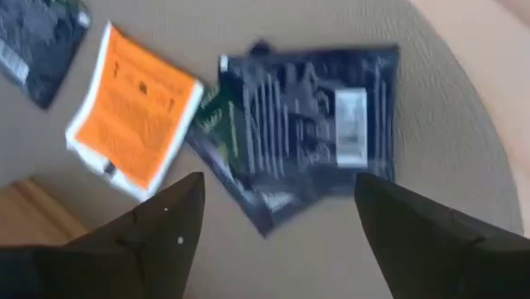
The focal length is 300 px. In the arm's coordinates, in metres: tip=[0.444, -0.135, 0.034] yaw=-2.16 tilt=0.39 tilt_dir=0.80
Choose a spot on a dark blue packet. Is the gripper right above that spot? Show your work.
Dark blue packet: pixel (309, 123)
Spot straight below the gripper: (302, 158)
Gap right in the picture ≈ 0.002 m
Gap up in the picture ≈ 0.016 m
Picture right, in the arm's axes = (cos(yaw), sin(yaw)) = (cos(-2.16), sin(-2.16)) = (-0.556, -0.831)
Picture up, in the arm's axes = (-sin(yaw), cos(yaw)) = (0.831, -0.556)
Move = gap right * picture right + gap up * picture up = 0.002 * (-0.556, -0.831) + 0.016 * (0.831, -0.556) = (0.012, -0.011) m
Target = tip + move = (0.444, -0.135) + (0.012, -0.011) = (0.456, -0.146) m
Length of the move = sqrt(0.012^2 + (-0.011)^2) = 0.016 m
Lined up (within 0.02 m)? 0.016 < 0.02, so yes
